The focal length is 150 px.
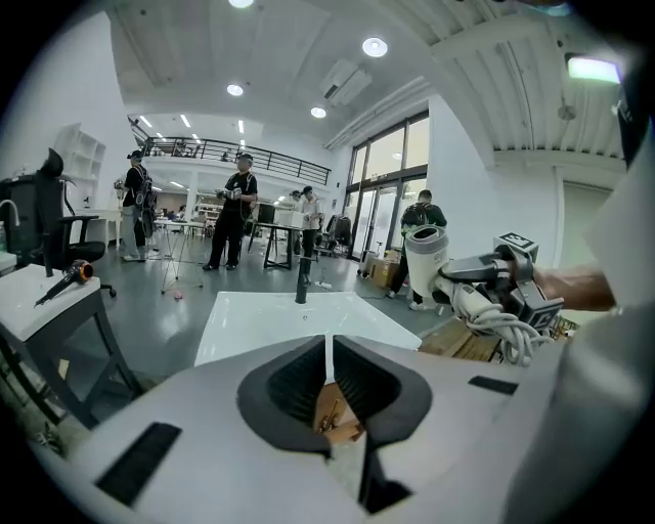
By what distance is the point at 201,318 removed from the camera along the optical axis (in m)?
0.930

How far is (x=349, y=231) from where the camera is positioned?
4.913m

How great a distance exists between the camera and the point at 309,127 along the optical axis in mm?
4983

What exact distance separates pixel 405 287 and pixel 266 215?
124.82 inches

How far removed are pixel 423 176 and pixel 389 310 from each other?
3.140 m

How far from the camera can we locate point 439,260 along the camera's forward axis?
0.197 metres

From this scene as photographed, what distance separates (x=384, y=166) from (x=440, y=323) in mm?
4351

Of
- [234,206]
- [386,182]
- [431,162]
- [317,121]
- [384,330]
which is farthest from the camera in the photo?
[317,121]

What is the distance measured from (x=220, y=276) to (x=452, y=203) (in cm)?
376.4

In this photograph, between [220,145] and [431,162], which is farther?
[220,145]

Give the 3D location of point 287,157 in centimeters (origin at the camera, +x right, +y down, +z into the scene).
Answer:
(-161.8, -415.2, 532.1)

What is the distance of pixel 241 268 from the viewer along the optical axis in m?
2.180

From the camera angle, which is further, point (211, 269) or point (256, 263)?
point (256, 263)

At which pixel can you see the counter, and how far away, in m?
(267, 319), 0.430 m

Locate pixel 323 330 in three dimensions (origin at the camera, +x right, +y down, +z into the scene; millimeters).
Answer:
(-12, 203, 438)

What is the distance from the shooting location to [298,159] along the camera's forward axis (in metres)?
5.507

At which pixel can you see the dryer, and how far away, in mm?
(429,258), 202 mm

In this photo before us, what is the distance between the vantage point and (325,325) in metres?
0.463

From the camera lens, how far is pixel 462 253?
2.036 metres
